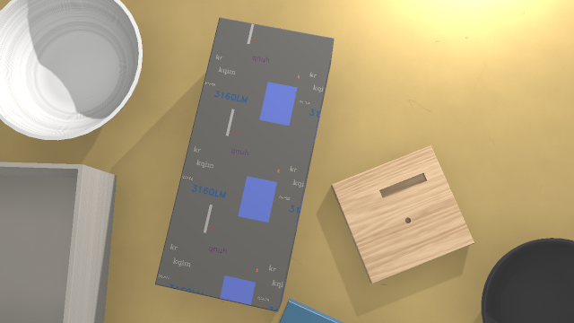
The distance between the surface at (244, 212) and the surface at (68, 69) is 8.2 inches.
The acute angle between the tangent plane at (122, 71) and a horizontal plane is 31°.
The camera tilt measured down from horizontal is 81°.
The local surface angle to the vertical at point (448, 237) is 90°.
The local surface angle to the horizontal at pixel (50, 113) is 35°.
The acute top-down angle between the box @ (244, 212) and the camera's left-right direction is 78°.
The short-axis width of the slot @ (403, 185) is 0.3 inches.
